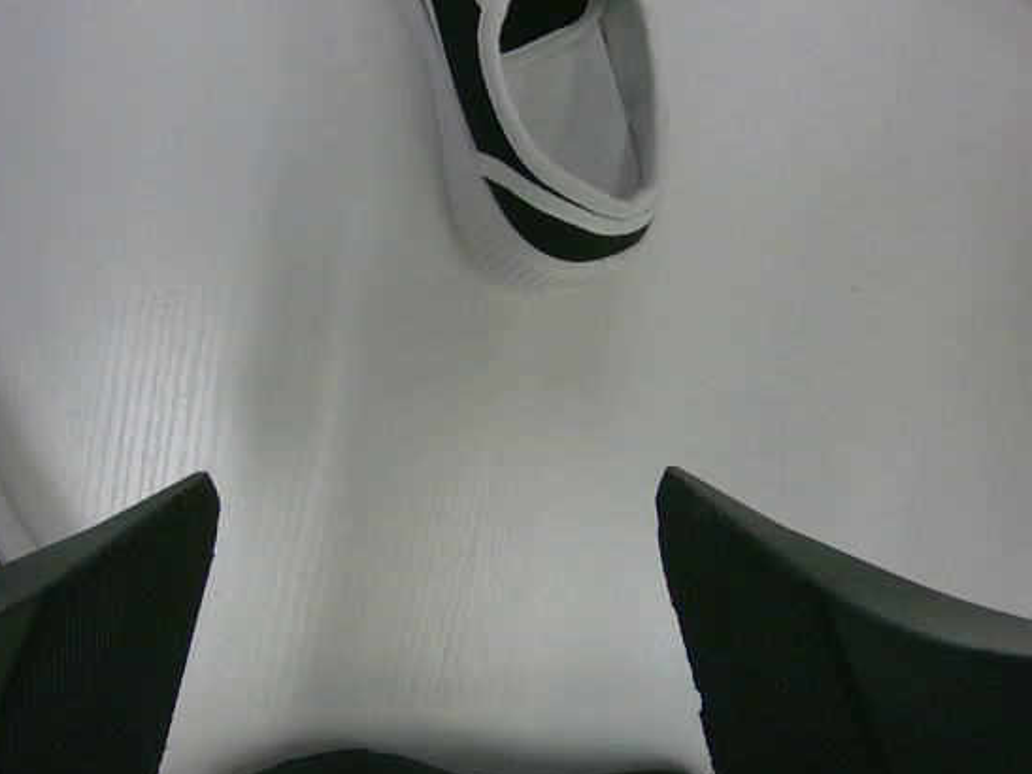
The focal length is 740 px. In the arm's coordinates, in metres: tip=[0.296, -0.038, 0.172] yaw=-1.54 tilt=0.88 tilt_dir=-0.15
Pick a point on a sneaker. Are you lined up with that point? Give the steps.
Sneaker: pixel (531, 33)
Spot straight below the gripper: (352, 431)
Gap right in the picture ≈ 0.061 m
Gap up in the picture ≈ 0.147 m
Picture right, in the arm's axes = (cos(yaw), sin(yaw)) = (cos(-1.54), sin(-1.54)) = (0.031, -1.000)
Picture up, in the arm's axes = (-sin(yaw), cos(yaw)) = (1.000, 0.031)
Move = gap right * picture right + gap up * picture up = 0.061 * (0.031, -1.000) + 0.147 * (1.000, 0.031) = (0.149, -0.056) m
Target = tip + move = (0.296, -0.038) + (0.149, -0.056) = (0.445, -0.094) m
Distance to move = sqrt(0.149^2 + (-0.056)^2) = 0.159 m
Lined up (within 0.02 m)? 0.159 >= 0.02, so no
